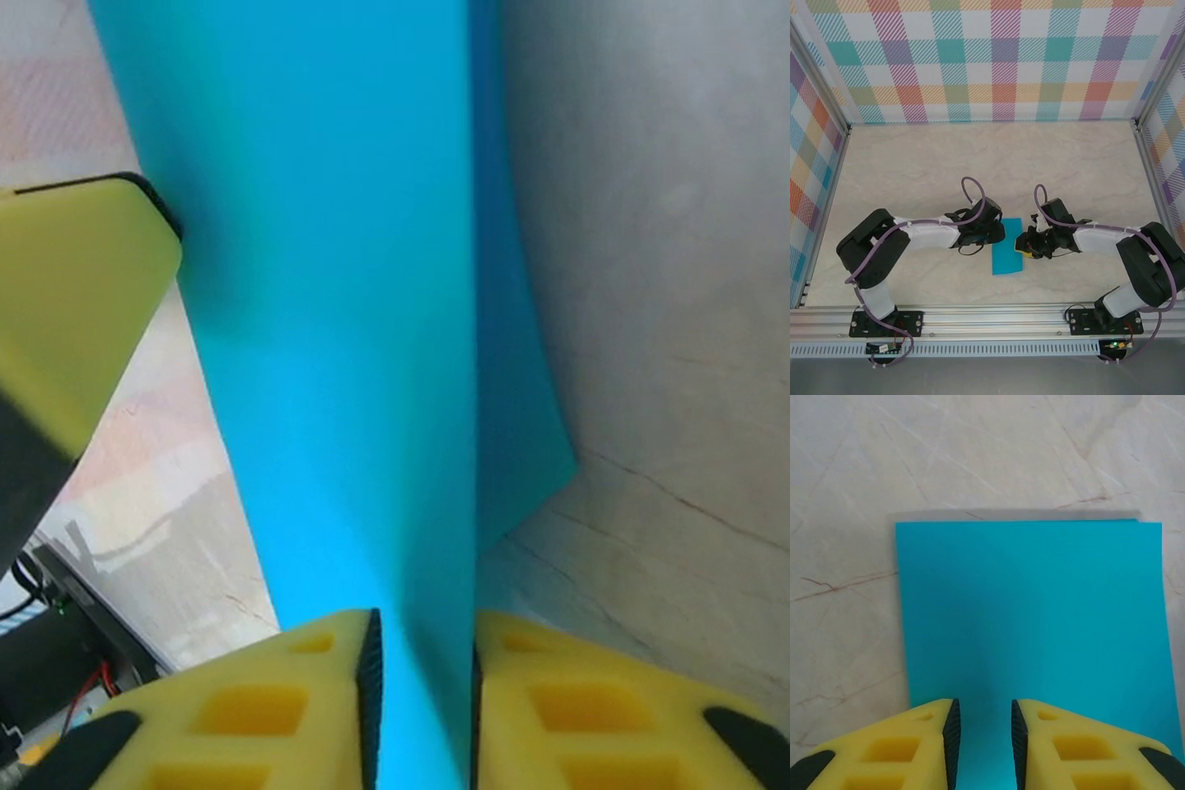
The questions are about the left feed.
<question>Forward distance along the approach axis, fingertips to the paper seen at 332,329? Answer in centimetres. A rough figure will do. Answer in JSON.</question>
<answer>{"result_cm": 3}</answer>
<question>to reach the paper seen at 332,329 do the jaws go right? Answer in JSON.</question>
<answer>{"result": false}</answer>
